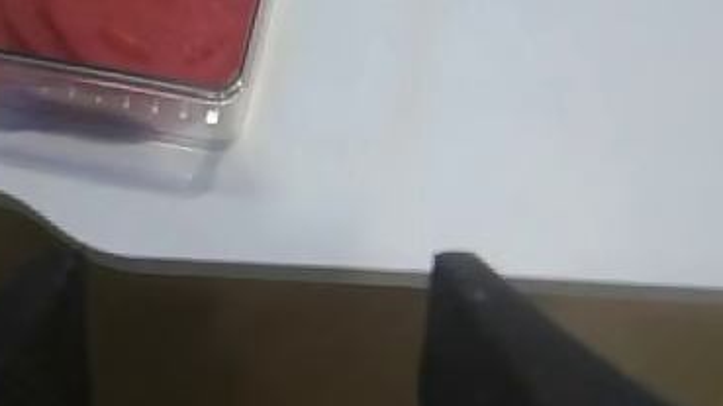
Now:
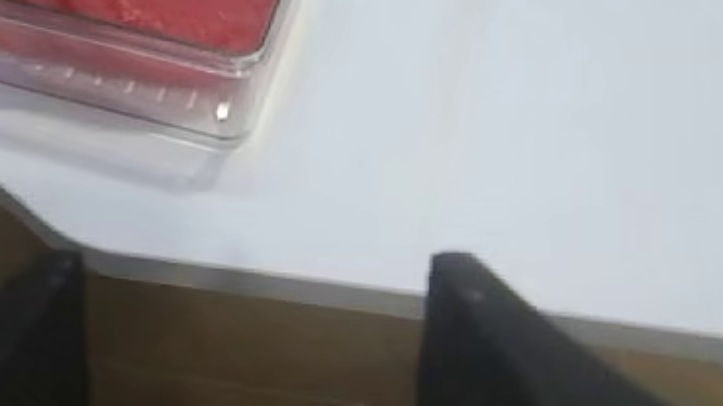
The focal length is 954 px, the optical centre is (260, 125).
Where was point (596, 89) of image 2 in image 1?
[547, 58]
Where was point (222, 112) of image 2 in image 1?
[212, 118]
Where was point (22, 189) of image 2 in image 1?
[43, 205]
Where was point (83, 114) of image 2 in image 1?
[87, 129]
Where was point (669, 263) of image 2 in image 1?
[612, 219]
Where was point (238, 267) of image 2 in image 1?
[237, 260]
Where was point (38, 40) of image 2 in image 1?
[40, 77]
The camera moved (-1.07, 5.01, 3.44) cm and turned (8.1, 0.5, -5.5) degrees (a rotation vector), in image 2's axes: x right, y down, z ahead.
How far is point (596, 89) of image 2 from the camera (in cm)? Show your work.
In image 1: (547, 58)
Lens distortion: small
Without the rotation = (547, 58) rotated by (-8.1, -0.5, 5.5) degrees = (537, 220)
Shift in y = 220 - 89 = 131 px
Pixels from centre = 220 - 125 = 95 px
Depth = (focal length · move down - pixels from centre · move ahead) / shift = (954 · 5.01 - 95 · 3.44) / 131 = (4779.54 - 326.8) / 131 = 4452.74 / 131 = 34.0 cm
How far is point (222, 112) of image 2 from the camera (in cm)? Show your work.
In image 1: (212, 118)
Lens distortion: small
Without the rotation = (212, 118) rotated by (-8.1, -0.5, 5.5) degrees = (198, 248)
Shift in y = 248 - 112 = 136 px
Pixels from centre = 248 - 125 = 123 px
Depth = (focal length · move down - pixels from centre · move ahead) / shift = (954 · 5.01 - 123 · 3.44) / 136 = (4779.54 - 423.12) / 136 = 4356.42 / 136 = 32.0 cm
